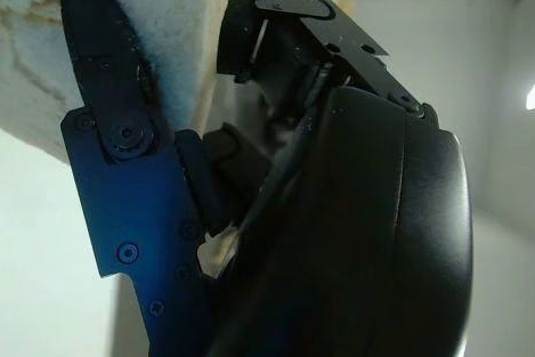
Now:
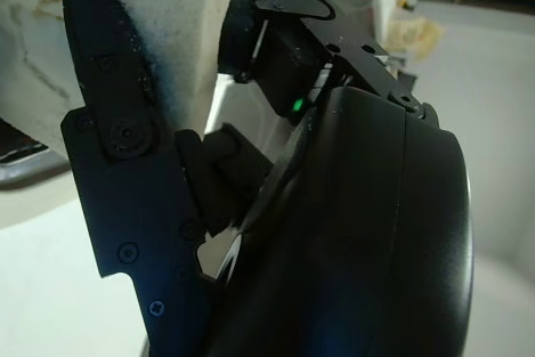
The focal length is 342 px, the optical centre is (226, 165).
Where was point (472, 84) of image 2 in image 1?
[409, 48]
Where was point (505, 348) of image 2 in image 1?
[490, 283]
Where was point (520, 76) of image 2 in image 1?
[450, 31]
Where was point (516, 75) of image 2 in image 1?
[446, 31]
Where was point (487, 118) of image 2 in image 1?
[429, 75]
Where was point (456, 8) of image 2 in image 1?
out of view
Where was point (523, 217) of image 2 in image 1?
[480, 159]
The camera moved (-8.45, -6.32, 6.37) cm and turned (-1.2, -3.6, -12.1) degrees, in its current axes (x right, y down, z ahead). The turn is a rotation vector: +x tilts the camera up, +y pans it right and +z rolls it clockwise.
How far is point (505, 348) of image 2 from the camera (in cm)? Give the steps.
Same point in image 1: (490, 283)
Lens distortion: too large to triangulate
Estimated depth: about 260.8 cm
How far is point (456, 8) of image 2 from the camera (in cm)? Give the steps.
Same point in image 1: out of view, so can't triangulate
Estimated depth: about 380.7 cm
